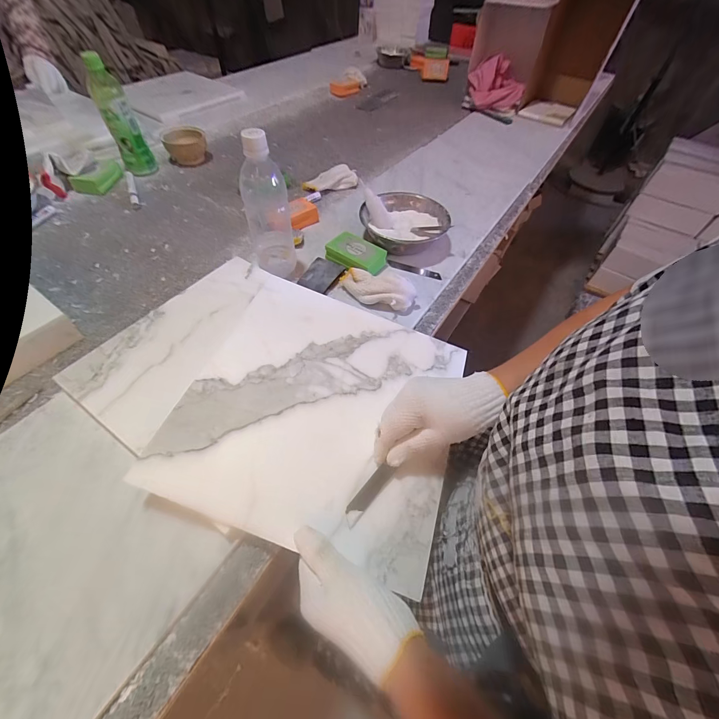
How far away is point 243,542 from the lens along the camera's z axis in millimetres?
326

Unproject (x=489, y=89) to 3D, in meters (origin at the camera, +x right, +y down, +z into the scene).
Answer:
(0.412, -0.860, 1.029)

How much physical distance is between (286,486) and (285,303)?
23.0 centimetres

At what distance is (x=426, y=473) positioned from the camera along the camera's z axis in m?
0.364

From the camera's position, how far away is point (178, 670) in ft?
0.899

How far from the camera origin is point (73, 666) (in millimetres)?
265

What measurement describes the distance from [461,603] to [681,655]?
22.7cm

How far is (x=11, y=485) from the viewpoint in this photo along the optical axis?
34.1 cm

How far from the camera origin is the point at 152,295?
0.529 meters

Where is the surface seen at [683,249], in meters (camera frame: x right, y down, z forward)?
(1.410, -0.480, 1.408)

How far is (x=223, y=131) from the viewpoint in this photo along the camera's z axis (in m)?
0.893

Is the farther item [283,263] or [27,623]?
[283,263]

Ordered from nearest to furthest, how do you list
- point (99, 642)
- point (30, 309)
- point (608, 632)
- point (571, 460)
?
point (608, 632) → point (571, 460) → point (99, 642) → point (30, 309)

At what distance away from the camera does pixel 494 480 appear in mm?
254

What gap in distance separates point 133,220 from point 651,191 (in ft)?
6.689

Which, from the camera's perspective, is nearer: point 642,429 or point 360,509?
point 642,429

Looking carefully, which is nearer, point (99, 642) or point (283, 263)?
point (99, 642)

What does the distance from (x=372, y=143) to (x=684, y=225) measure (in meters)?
1.492

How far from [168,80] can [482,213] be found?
106.9cm

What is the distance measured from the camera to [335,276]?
21.25 inches

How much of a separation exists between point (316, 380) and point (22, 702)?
0.350 meters

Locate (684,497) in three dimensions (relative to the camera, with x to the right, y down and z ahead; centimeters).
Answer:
(12.3, 5.3, 12.3)

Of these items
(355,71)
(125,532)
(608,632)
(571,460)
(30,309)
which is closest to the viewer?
(608,632)
